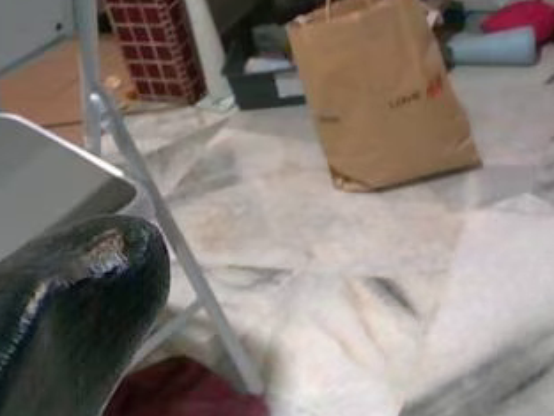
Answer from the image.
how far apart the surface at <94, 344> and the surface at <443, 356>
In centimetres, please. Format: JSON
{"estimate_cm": 101.2}
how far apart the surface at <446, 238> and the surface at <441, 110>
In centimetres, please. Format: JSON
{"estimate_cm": 24.5}
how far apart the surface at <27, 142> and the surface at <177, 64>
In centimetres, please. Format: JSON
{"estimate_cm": 81.3}
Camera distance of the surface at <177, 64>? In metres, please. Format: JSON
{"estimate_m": 1.715}
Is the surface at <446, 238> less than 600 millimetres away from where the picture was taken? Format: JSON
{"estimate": false}
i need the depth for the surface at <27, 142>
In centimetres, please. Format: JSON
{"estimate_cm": 94.8}
